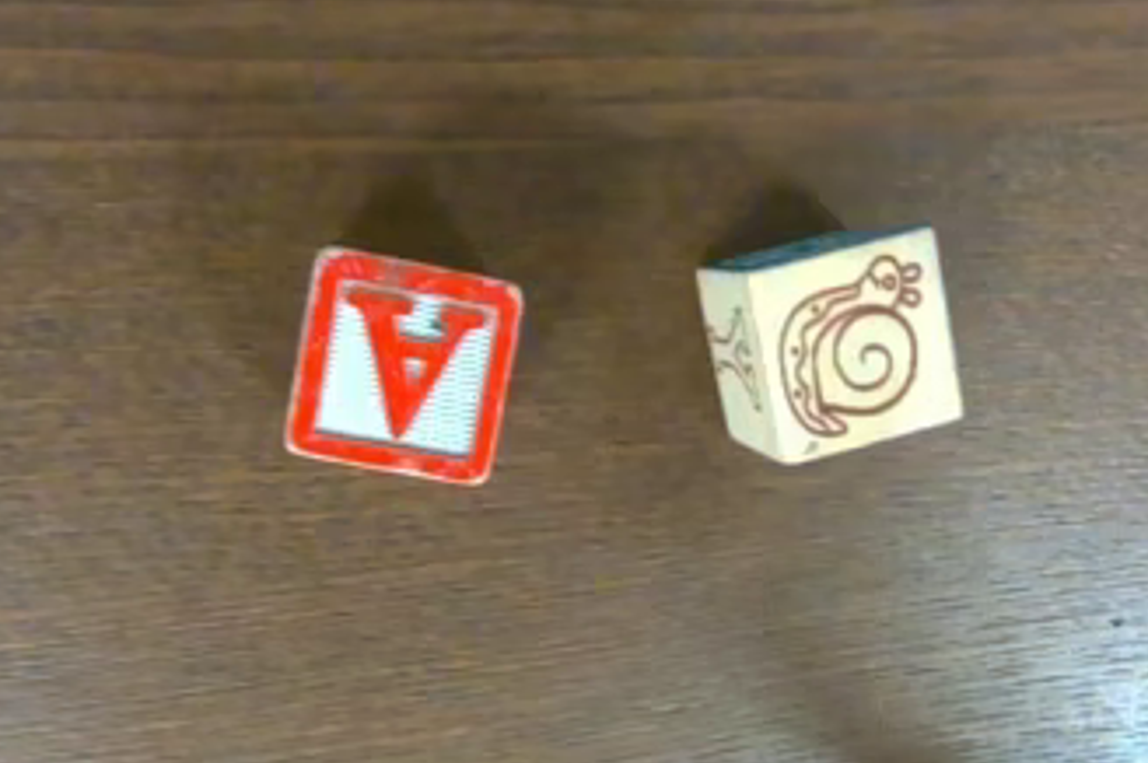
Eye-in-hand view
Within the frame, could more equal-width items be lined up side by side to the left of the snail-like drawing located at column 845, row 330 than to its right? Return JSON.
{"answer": "yes"}

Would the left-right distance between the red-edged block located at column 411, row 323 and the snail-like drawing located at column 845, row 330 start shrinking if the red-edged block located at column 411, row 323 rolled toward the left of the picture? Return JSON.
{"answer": "no"}

